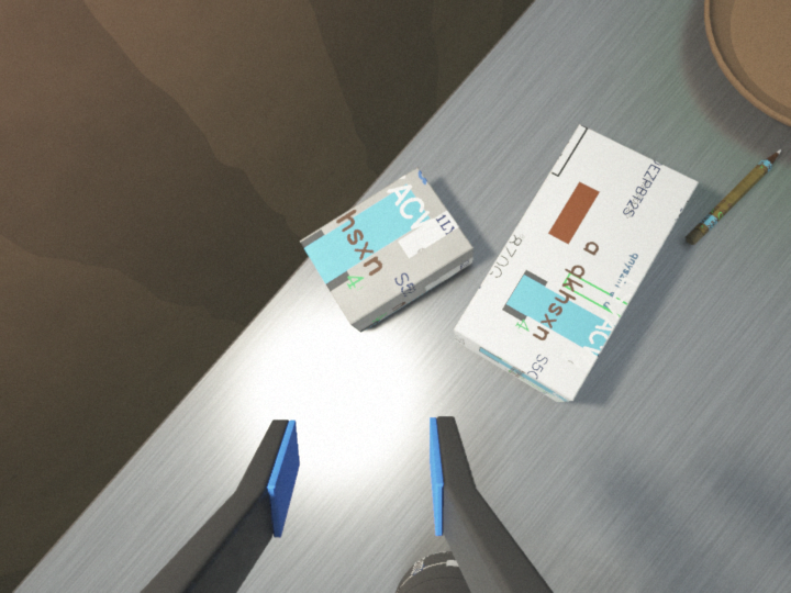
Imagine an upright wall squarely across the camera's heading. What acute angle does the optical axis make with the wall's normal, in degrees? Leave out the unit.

77

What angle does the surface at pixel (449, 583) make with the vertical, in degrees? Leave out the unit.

0

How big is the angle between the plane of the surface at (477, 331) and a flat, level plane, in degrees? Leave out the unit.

0

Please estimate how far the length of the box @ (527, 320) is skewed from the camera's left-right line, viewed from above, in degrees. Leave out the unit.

58

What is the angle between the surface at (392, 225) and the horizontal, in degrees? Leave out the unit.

0

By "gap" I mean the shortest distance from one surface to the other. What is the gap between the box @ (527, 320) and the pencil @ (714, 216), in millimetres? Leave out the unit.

16

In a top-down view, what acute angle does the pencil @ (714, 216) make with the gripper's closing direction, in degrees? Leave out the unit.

43

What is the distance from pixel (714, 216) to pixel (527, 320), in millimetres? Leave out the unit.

150

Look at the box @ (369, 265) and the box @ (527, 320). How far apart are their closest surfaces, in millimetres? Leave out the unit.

17

